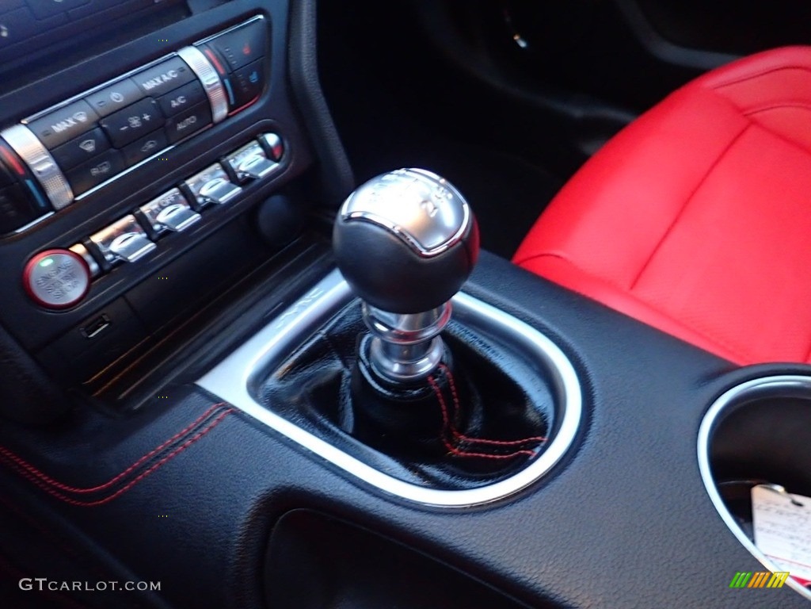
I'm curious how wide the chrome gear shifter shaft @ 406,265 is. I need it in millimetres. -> 51 millimetres
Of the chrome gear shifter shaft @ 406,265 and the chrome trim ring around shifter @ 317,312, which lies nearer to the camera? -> The chrome gear shifter shaft
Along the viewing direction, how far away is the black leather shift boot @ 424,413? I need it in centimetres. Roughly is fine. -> 48 centimetres
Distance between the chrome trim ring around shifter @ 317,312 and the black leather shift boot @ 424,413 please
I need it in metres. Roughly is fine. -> 0.07 metres
